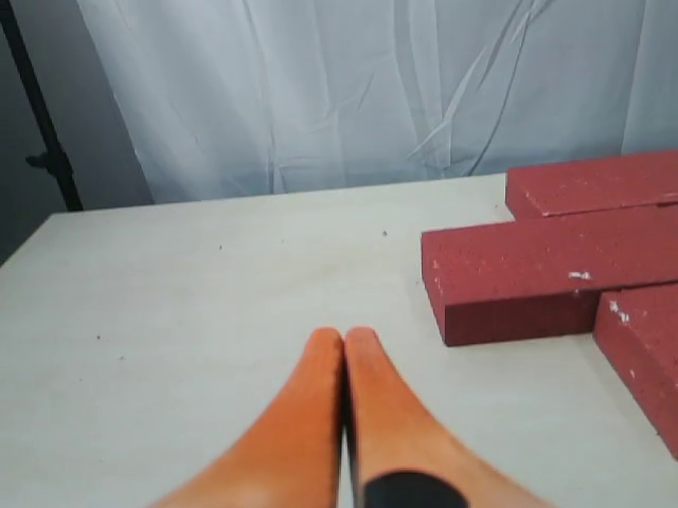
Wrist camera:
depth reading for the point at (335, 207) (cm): 70
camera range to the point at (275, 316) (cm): 51
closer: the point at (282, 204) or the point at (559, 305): point at (559, 305)
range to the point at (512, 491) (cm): 6
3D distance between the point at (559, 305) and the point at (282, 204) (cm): 40
